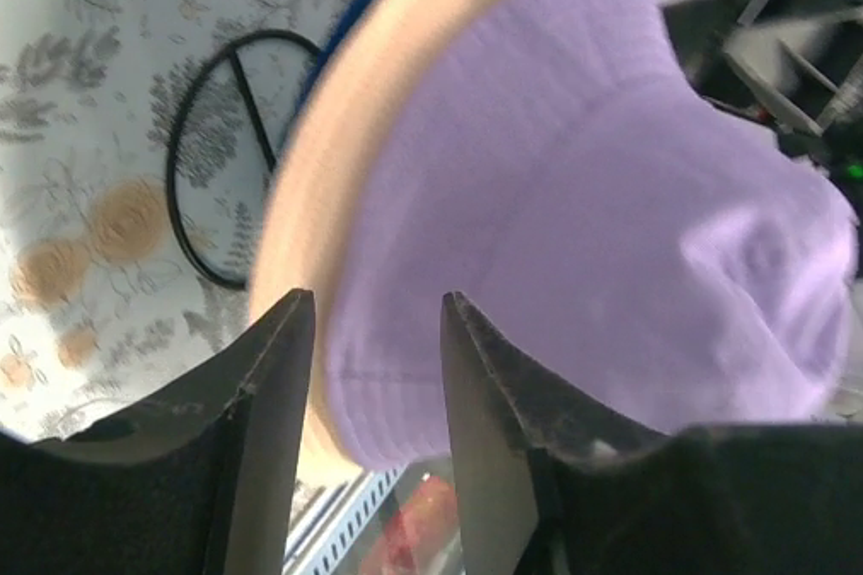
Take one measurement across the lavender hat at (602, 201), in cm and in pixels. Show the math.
Real size ~ 16.1 cm
Endpoints: (350, 231), (819, 176)
Apparent size = sqrt((819 - 350)**2 + (231 - 176)**2) = 472 px
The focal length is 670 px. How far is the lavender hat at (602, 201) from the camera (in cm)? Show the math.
Depth = focal length * real size / apparent size = 670 * 16.1 / 472 = 22.9 cm
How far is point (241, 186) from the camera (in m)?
0.357
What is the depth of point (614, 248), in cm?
20.6
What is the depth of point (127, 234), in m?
0.300
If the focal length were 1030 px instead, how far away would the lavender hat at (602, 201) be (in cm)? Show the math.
Depth = focal length * real size / apparent size = 1030 * 16.1 / 472 = 35.1 cm
